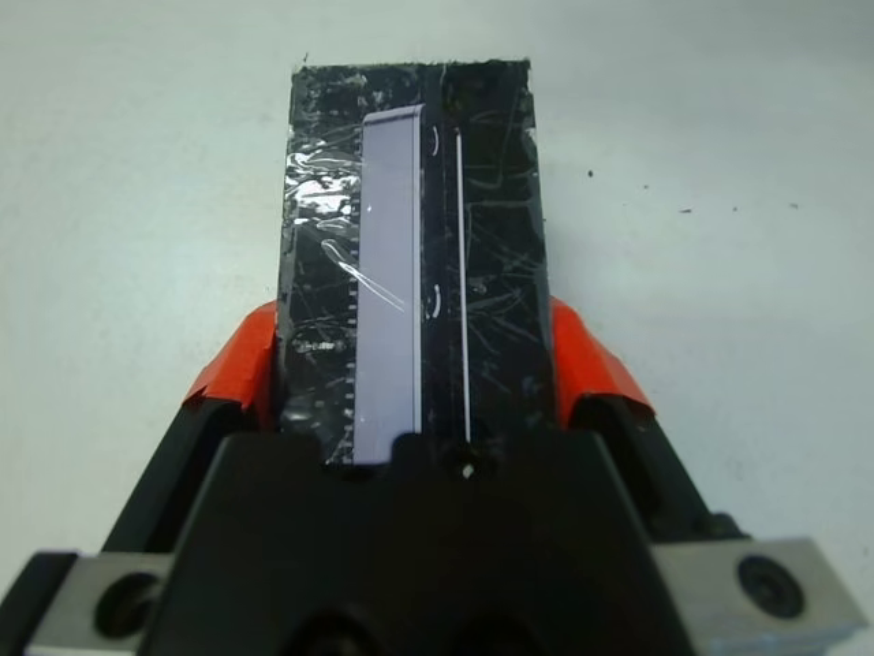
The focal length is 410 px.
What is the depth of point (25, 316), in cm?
14.3
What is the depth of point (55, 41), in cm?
18.4
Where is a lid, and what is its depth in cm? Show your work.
Position in the image: (409, 246)
Endpoints: (281, 266), (544, 257)
Size in the image = sqrt((544 - 281)**2 + (266 - 257)**2) = 263 px
Actual size ~ 6.5 cm
Depth = focal length * actual size / size in the image = 410 * 6.5 / 263 = 10.1 cm
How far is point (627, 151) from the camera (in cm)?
15.7
